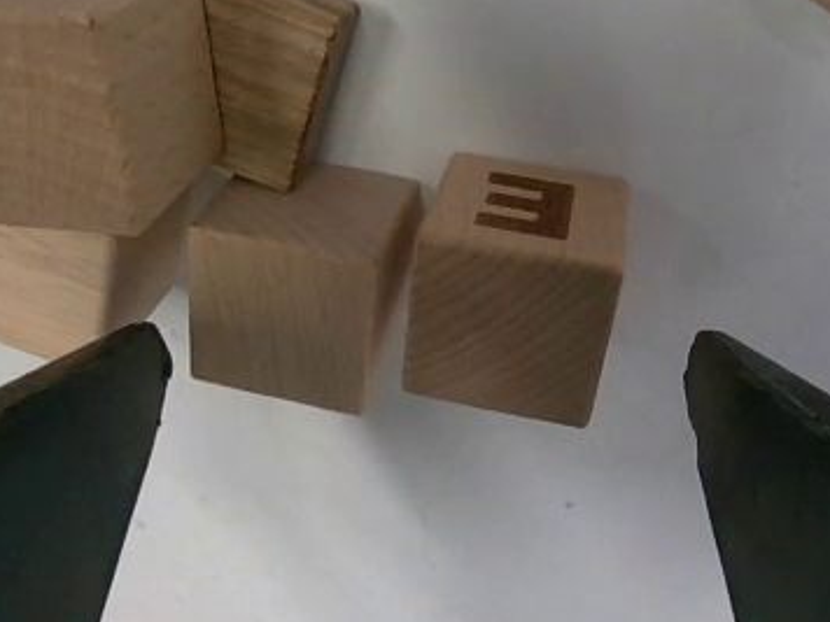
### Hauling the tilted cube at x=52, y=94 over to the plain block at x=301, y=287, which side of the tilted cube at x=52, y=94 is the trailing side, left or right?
Left

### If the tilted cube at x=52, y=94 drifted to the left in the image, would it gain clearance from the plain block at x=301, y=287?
Yes

